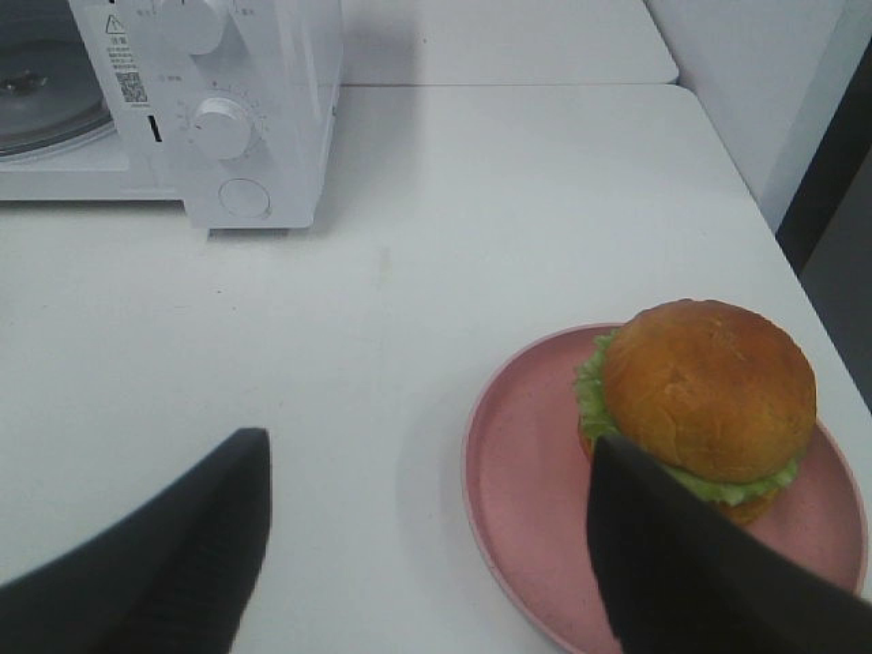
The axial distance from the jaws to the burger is 163 mm.
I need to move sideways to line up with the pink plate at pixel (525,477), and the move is 51 mm to the right.
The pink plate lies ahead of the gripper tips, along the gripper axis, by 201 mm.
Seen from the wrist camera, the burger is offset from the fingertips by 123 mm to the right.
